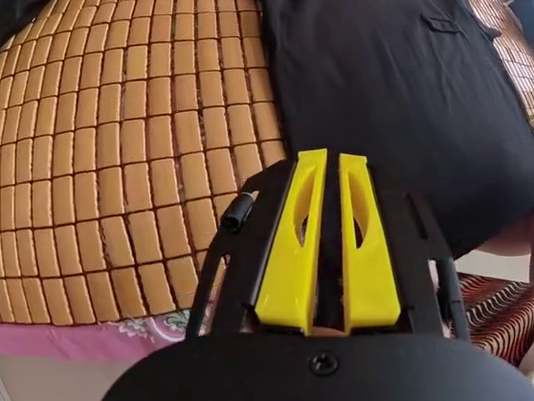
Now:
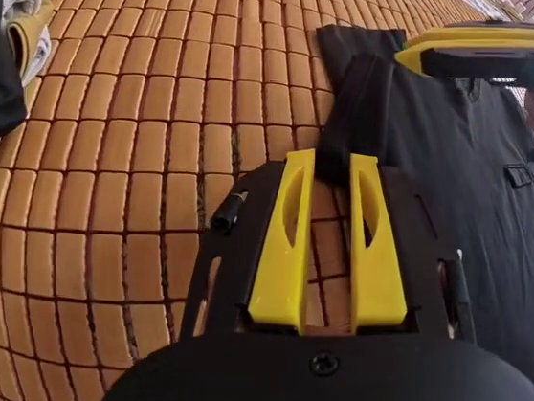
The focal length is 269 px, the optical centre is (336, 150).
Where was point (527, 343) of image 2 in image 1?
[458, 145]
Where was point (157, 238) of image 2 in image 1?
[148, 20]
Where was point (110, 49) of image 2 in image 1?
out of view
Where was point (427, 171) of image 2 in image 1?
[332, 0]
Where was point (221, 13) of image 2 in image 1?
out of view
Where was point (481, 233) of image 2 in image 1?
[387, 43]
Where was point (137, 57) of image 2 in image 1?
out of view
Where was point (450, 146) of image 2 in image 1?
out of view
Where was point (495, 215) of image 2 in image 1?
[405, 38]
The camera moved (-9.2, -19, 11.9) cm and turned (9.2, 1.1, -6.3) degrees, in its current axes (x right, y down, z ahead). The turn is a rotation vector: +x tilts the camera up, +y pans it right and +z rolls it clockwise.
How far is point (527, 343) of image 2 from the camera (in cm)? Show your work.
Match in image 1: (458, 145)
Lens distortion: too large to triangulate
Depth ≈ 25.3 cm
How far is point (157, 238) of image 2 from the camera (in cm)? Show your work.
Match in image 1: (148, 20)
Lens distortion: too large to triangulate
Depth ≈ 14.6 cm
